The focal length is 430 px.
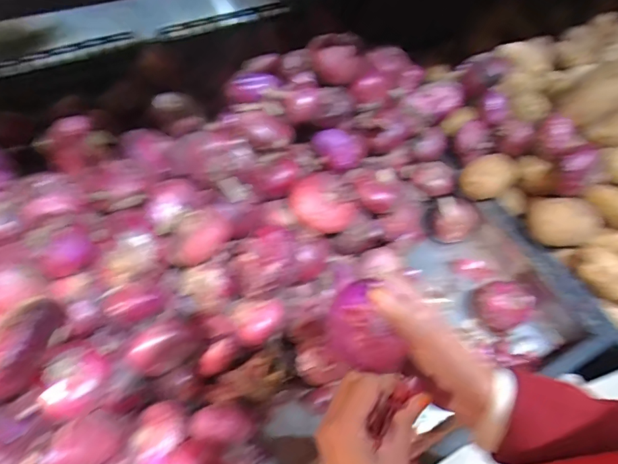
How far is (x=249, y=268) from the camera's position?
1.715ft

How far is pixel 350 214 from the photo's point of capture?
615mm

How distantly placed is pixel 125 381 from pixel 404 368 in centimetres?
33.2

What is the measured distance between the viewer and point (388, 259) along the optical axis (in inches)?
27.18

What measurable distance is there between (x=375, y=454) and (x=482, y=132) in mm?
631

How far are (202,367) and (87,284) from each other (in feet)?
0.552

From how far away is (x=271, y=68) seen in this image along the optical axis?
2.294 feet

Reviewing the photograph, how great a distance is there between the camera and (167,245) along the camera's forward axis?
52.5 centimetres

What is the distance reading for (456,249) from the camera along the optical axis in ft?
2.536

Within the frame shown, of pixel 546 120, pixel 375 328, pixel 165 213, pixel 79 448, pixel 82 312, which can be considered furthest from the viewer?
pixel 546 120

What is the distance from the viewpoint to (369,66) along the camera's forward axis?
0.719m

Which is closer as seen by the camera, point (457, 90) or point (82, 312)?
point (82, 312)

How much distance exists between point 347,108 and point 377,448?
0.498 m

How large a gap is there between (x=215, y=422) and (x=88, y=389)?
13.7 cm

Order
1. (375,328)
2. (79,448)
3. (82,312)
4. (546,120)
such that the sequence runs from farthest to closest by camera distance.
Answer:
(546,120)
(82,312)
(79,448)
(375,328)

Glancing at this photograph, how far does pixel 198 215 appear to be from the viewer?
20.35 inches

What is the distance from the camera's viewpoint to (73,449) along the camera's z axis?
1.382ft

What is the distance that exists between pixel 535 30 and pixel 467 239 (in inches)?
41.07

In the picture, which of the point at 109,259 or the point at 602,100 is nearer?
the point at 109,259

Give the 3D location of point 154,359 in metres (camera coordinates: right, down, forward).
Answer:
(-0.171, 0.142, 0.481)

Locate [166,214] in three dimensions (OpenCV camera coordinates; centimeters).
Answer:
(-18.4, -2.2, 56.1)

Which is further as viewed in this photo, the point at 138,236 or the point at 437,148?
the point at 437,148

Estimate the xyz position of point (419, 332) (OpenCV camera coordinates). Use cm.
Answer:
(9.0, 8.1, 35.0)
